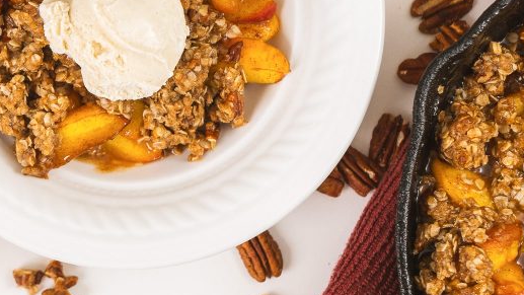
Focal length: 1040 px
> Between the pecan piece at <441, 7> and the spot at <241, 180>, what's the distance? A rough figure will do.
136 millimeters
> Guess how far the scoop of vanilla ice cream is from the lens. A rough figure will do.
441 millimeters
> What's the z-distance of the pecan piece at <441, 7> from the camera? A rough figure will do.
517 millimeters
> How far is the spot at <65, 210> from where the picture was taken? A rough figure will do.
477 millimeters
> What distance separates the spot at <85, 200> from the camera? A rough figure will do.
484 millimeters
